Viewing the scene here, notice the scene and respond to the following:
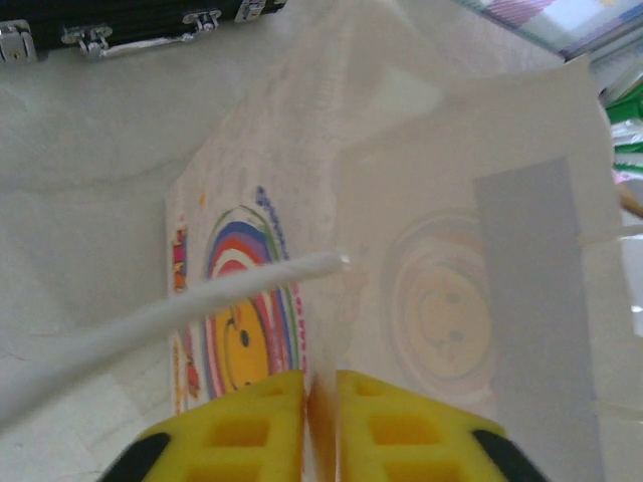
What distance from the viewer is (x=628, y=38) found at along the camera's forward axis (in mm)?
660

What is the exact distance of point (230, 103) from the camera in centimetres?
37.2

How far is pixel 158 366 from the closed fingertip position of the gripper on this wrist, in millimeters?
258

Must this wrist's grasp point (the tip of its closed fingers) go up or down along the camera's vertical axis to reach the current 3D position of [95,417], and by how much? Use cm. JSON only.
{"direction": "down", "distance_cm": 9.2}

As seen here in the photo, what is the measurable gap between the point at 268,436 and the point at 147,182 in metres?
0.304

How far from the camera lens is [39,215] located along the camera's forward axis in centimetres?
28.6

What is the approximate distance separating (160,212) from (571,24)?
73.8 centimetres

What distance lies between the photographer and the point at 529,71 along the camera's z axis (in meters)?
0.639

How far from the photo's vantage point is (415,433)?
0.234ft

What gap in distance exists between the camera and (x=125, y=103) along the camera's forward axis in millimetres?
327

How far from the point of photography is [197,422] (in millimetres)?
68

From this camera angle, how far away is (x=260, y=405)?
0.073m

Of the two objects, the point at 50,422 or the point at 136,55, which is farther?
the point at 136,55

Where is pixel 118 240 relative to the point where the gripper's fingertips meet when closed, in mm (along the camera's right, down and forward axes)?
(-157, -37, 216)

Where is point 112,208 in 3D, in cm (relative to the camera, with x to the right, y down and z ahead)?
(-16.1, -2.7, 31.0)

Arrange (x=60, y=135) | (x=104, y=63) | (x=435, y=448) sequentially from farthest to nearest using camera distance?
(x=104, y=63) > (x=60, y=135) > (x=435, y=448)

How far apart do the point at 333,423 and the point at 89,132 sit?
319 millimetres

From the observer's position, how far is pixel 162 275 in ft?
1.052

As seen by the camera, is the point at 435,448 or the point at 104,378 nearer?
the point at 435,448

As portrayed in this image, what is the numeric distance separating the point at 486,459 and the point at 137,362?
0.302 m

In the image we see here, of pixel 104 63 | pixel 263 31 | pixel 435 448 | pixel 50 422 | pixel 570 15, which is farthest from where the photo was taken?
pixel 570 15

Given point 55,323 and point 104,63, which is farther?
point 104,63

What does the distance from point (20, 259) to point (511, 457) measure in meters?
0.325

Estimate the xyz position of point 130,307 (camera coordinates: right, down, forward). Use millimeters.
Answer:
(-144, 51, 305)

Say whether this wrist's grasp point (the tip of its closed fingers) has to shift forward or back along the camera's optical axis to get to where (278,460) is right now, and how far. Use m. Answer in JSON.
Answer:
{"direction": "back", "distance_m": 0.035}

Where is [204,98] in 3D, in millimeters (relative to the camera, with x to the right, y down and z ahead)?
(-102, -132, 361)
